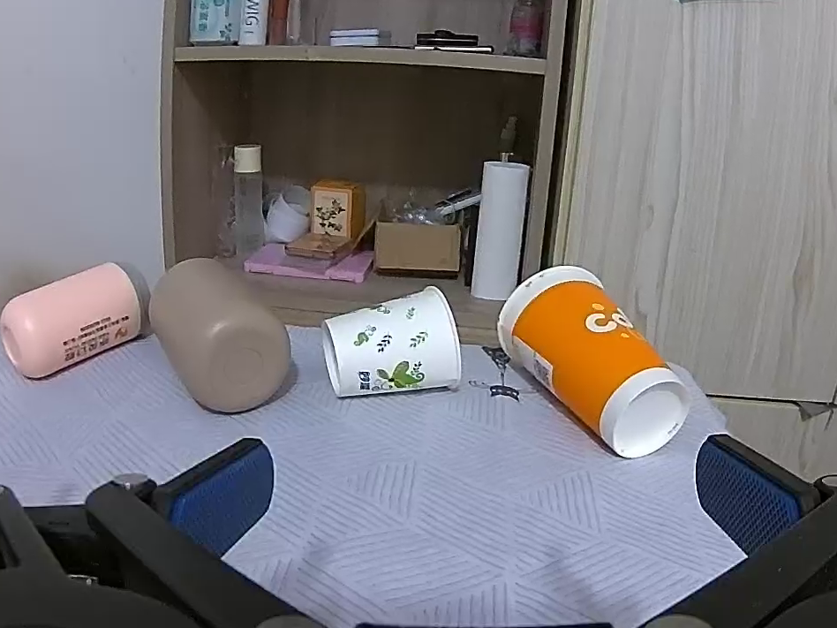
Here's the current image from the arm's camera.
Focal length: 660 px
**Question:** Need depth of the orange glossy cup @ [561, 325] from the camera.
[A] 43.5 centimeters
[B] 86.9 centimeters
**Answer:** A

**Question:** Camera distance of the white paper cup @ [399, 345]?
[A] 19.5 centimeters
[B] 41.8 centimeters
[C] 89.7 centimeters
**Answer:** B

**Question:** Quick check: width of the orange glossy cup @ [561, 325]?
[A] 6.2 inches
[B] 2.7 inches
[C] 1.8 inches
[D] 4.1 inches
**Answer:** B

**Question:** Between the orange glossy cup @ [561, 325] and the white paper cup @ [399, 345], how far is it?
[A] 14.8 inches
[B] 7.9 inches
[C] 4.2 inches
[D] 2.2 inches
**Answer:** C

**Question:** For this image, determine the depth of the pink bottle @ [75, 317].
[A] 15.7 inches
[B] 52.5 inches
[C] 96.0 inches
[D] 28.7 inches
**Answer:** A

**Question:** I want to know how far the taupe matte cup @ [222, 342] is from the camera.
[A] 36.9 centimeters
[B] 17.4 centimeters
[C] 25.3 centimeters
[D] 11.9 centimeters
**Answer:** A

